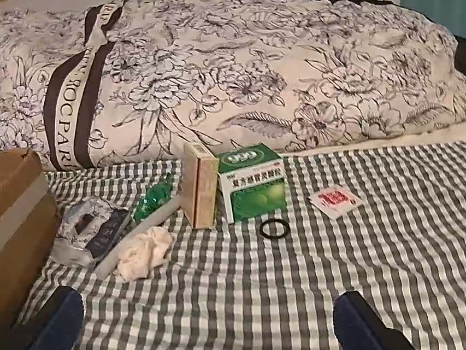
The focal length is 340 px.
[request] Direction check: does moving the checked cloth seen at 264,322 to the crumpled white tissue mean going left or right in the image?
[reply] Left.
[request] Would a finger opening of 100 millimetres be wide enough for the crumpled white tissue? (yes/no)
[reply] Yes.
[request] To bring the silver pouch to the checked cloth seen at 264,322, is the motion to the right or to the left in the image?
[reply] Right.
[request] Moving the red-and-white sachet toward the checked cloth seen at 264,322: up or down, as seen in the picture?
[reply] Down.
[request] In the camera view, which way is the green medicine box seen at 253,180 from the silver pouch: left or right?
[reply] Right.
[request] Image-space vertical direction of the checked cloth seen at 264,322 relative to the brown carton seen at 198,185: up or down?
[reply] Down.
